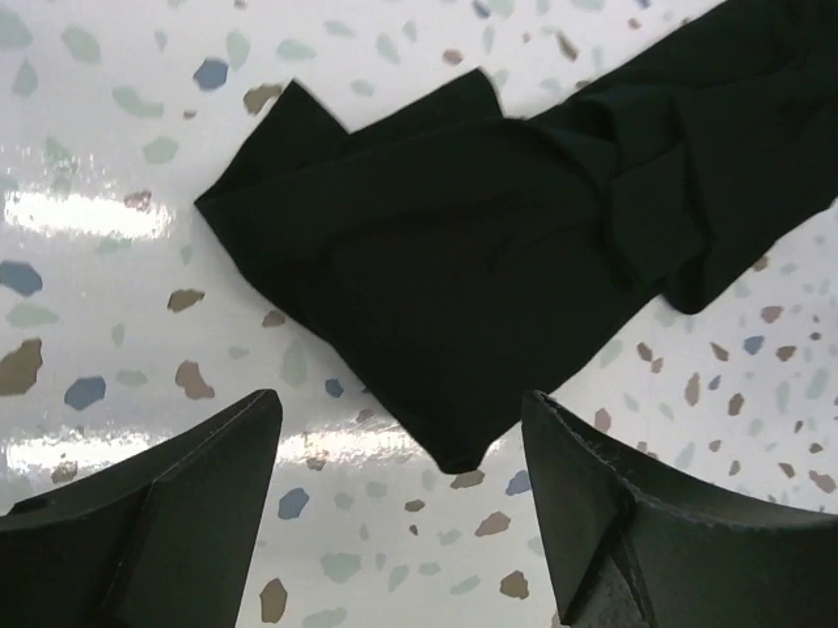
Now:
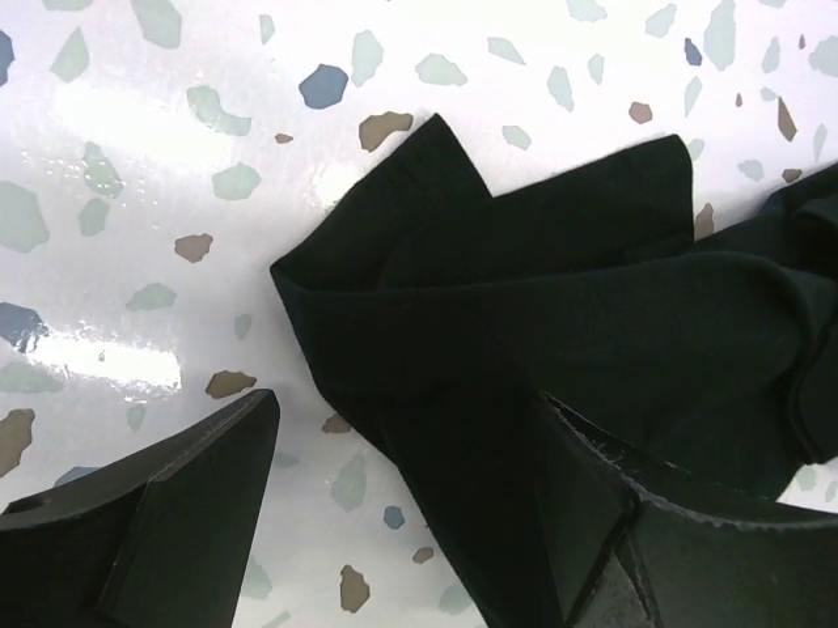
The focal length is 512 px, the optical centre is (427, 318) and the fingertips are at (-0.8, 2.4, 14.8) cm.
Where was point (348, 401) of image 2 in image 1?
[269, 276]
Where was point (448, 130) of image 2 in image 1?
[306, 89]
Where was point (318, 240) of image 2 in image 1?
[226, 178]
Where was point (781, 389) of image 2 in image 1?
[601, 237]
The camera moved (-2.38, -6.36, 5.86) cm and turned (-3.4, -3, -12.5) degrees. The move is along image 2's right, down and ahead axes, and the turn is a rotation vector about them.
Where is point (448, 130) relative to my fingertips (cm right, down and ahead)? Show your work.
Same point in image 1: (306, 89)
Lens distortion: small
With the camera's turn undone = (306, 89) rotated by (3.4, 3, 12.5) degrees = (387, 35)
Parallax in y = 35 − 130 = -95 px
Pixels from centre = 35 − 318 = -283 px
Depth = (focal length × move down − pixels from centre × move ahead) / parallax = (512 × (-6.36) − (-283) × 5.86) / (-95) = (-3256.32 − (-1658.38)) / (-95) = -1597.94 / (-95) = 16.8 cm
Right of the camera = (x − centre x) × depth / focal length = (448 − 427) × 16.8 / 512 = 0.7 cm
Down from the camera = (y − centre y) × depth / focal length = (130 − 318) × 16.8 / 512 = -6.2 cm
From the fingertips = (right, down, depth) − fingertips = (0.7, -6.2, 16.8) − (-0.8, 2.4, 14.8) = (1.5, -8.6, 2.0) cm
Between the fingers? no
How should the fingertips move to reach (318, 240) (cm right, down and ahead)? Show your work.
Same point in image 1: (226, 178)
Lens distortion: small
With the camera's turn undone = (226, 178) rotated by (3.4, 3, 12.5) degrees = (291, 110)
Parallax in y = 110 − 240 = -130 px
Pixels from centre = 110 − 318 = -208 px
Depth = (focal length × move down − pixels from centre × move ahead) / parallax = (512 × (-6.36) − (-208) × 5.86) / (-130) = (-3256.32 − (-1218.88)) / (-130) = -2037.44 / (-130) = 15.7 cm
Right of the camera = (x − centre x) × depth / focal length = (318 − 427) × 15.7 / 512 = -3.3 cm
Down from the camera = (y − centre y) × depth / focal length = (240 − 318) × 15.7 / 512 = -2.4 cm
From the fingertips = (right, down, depth) − fingertips = (-3.3, -2.4, 15.7) − (-0.8, 2.4, 14.8) = (-2.5, -4.8, 0.9) cm
Between the fingers? no
